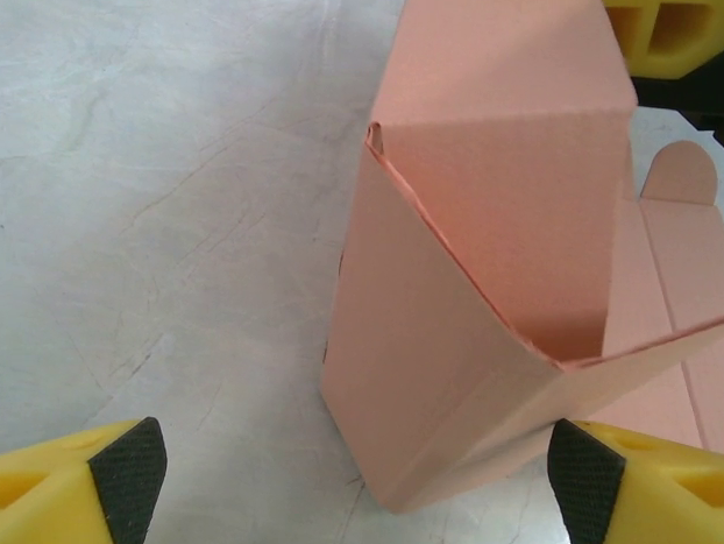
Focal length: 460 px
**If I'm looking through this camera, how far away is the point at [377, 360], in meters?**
About 0.100 metres.

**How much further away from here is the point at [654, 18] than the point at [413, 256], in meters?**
About 0.023 metres.

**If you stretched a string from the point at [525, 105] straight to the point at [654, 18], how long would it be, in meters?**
About 0.052 metres.

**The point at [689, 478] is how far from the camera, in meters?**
About 0.071 metres.

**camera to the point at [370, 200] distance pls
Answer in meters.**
About 0.078 metres.

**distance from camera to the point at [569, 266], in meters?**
About 0.076 metres.

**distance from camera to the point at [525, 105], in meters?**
About 0.070 metres.

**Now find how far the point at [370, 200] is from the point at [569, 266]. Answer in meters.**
About 0.035 metres.

